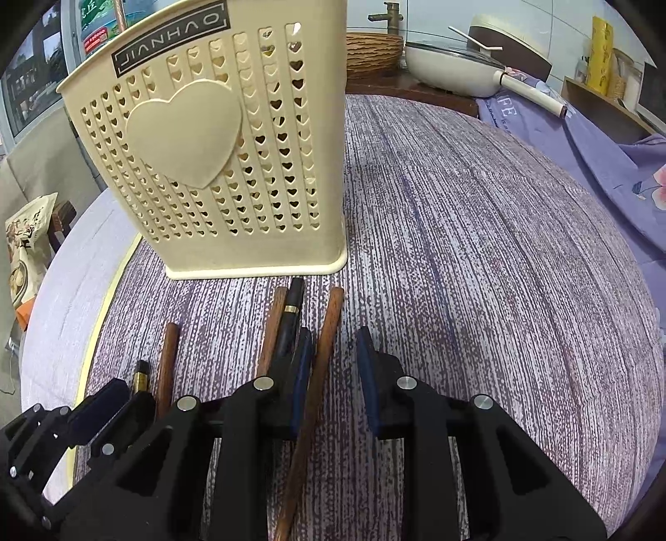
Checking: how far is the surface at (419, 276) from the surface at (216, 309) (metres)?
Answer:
about 0.126 m
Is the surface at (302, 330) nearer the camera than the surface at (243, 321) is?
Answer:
yes
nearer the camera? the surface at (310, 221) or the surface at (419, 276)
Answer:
the surface at (310, 221)
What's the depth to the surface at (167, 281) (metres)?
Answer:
about 0.159 m
